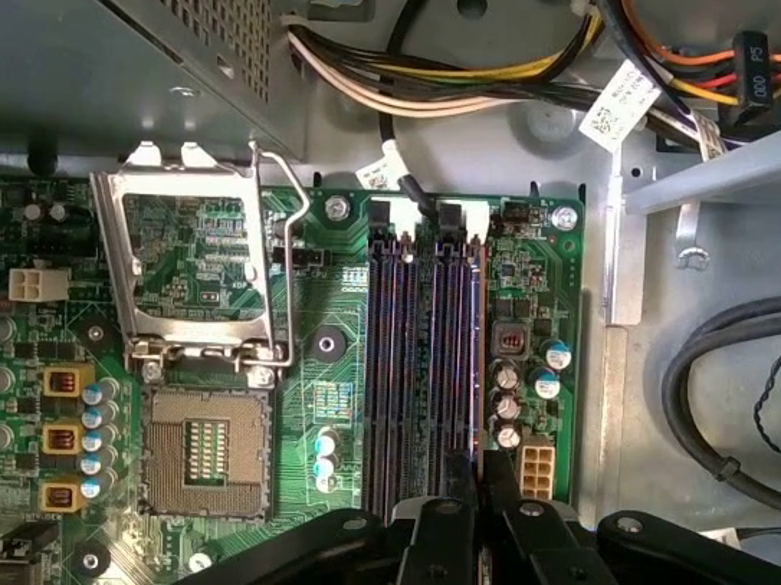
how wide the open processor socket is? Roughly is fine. Probably around 0.04 meters.
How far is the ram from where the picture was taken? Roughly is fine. About 0.17 meters from the camera.
